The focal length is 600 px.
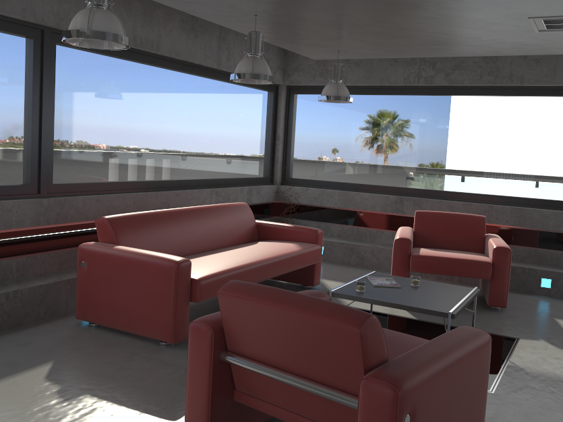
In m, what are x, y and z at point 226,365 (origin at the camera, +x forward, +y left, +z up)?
(2.97, 0.27, -0.76)

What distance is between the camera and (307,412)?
8.99 feet

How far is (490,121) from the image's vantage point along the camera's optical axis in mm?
7653

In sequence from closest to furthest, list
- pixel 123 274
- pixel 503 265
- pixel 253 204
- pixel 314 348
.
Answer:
pixel 314 348, pixel 123 274, pixel 503 265, pixel 253 204

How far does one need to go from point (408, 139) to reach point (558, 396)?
4.73m

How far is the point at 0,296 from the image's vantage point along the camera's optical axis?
4.57 m

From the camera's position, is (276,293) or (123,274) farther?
(123,274)

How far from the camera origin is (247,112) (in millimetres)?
8287

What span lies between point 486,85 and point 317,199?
109 inches

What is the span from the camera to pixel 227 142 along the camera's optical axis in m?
7.94

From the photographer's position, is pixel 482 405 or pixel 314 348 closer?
pixel 314 348

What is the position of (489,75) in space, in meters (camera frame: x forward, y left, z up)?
(7.44, -2.59, 1.70)

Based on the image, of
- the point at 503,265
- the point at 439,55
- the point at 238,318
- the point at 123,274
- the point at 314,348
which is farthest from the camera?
the point at 439,55

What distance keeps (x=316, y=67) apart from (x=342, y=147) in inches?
47.7

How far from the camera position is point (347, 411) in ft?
8.44

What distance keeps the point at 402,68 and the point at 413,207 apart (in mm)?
1868

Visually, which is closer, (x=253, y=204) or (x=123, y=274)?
(x=123, y=274)

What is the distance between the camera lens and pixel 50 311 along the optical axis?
502cm

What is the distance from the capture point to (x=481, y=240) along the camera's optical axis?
22.4 feet

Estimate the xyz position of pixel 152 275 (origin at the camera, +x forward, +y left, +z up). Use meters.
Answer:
(4.46, 0.97, -0.48)

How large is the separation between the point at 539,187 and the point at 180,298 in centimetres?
506

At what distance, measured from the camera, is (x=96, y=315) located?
4.76m

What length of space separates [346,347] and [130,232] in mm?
3036
